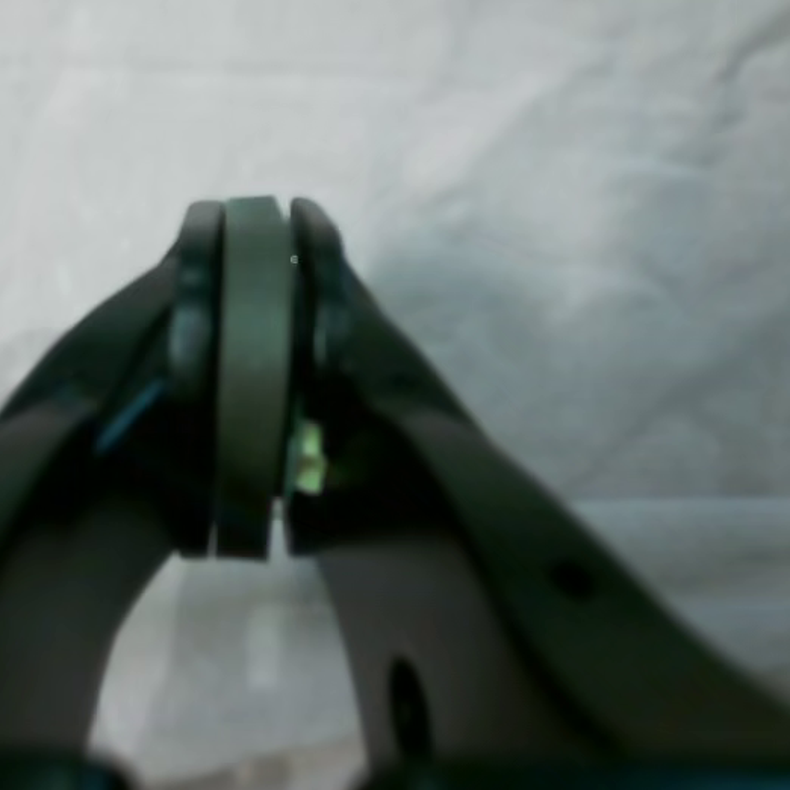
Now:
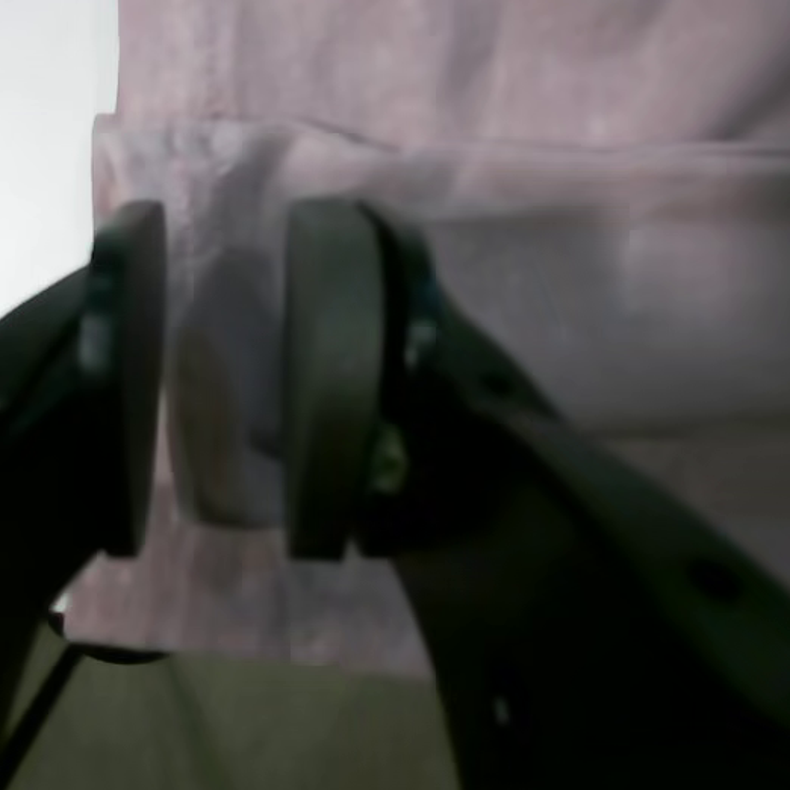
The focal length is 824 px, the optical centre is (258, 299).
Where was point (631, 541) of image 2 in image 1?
on the gripper
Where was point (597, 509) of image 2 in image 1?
on the gripper
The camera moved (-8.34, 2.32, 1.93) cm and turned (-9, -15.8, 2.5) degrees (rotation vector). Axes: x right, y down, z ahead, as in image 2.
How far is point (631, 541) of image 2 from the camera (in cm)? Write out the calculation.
Match in image 1: it moves with the camera, so can't triangulate
Depth by eye: about 6.3 cm
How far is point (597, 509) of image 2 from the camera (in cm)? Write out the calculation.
Match in image 1: it moves with the camera, so can't triangulate
Depth by eye: about 6.6 cm
